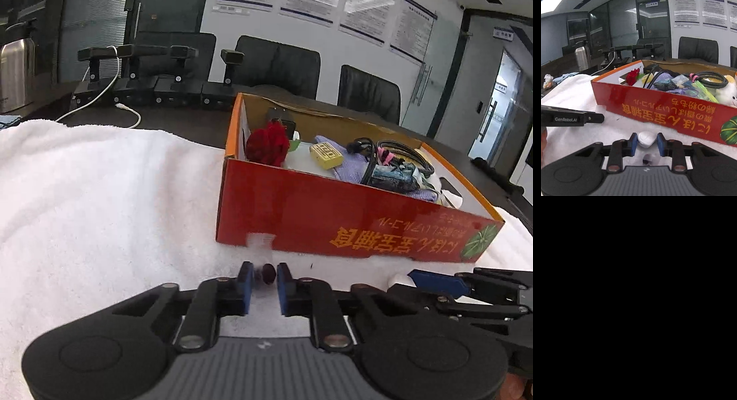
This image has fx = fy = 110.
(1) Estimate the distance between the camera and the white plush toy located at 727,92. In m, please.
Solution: 0.185 m.
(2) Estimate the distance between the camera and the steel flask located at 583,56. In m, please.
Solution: 0.816 m.
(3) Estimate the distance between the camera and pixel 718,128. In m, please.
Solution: 0.122 m.
